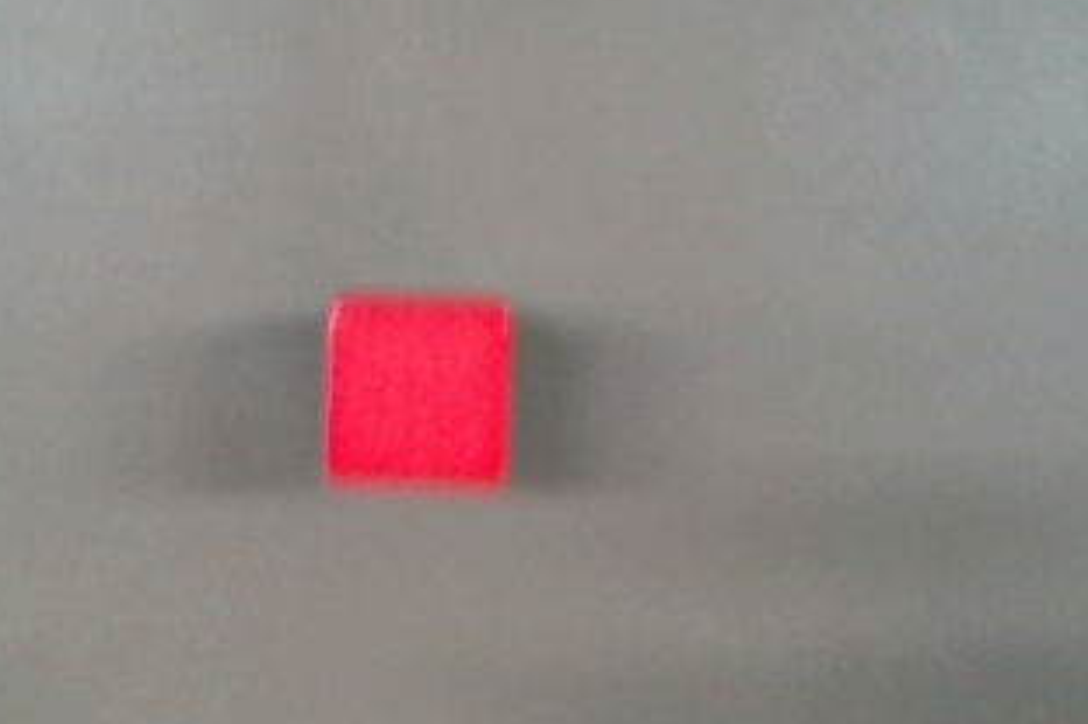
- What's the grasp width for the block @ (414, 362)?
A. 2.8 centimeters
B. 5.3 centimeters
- B.
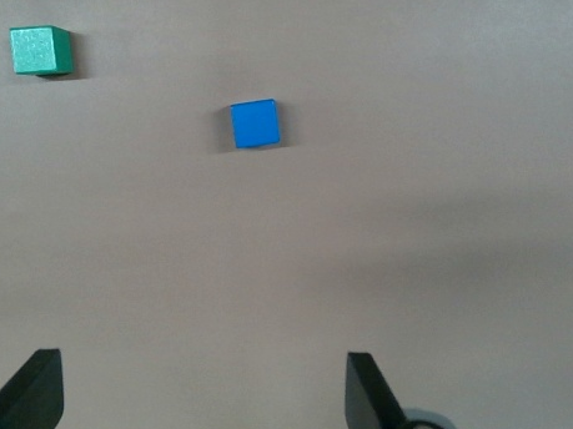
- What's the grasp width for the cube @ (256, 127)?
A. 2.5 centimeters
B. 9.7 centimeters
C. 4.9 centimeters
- C.
